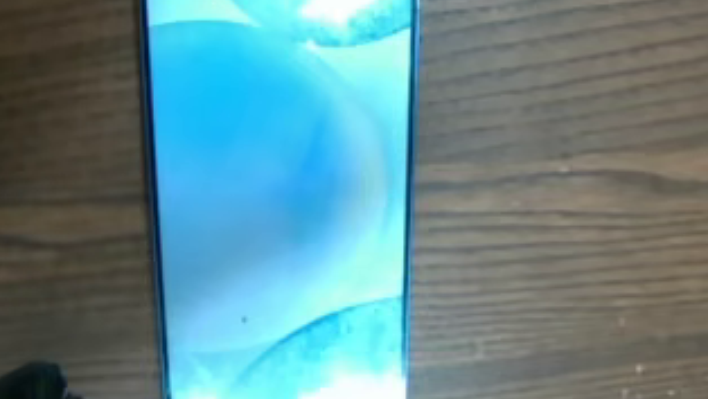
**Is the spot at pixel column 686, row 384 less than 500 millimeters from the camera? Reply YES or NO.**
YES

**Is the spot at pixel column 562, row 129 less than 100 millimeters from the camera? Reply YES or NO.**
NO

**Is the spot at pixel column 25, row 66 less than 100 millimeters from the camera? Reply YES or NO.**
NO

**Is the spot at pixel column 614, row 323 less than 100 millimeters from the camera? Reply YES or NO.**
NO

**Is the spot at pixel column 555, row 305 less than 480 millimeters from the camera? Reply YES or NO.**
YES

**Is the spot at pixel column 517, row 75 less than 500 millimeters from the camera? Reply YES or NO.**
YES

